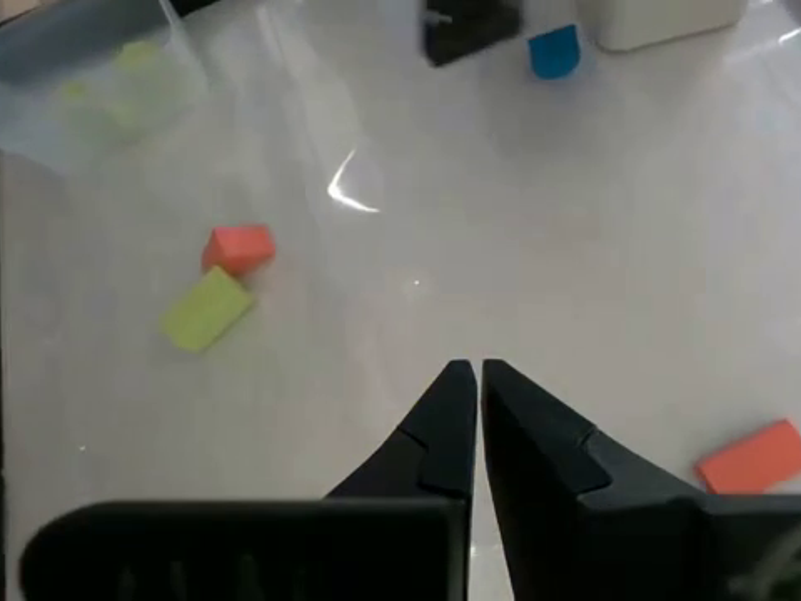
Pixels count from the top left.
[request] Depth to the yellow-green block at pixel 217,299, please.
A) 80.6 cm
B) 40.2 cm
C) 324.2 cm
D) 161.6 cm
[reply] B
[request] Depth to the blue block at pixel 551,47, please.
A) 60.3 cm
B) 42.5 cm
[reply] B
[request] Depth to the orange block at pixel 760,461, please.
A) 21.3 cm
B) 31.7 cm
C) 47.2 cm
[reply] B
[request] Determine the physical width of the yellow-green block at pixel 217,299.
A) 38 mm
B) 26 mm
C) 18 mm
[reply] A
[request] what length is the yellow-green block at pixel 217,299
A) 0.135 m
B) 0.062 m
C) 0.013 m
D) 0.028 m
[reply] B
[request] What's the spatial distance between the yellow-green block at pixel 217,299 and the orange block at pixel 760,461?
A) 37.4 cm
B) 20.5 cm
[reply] A
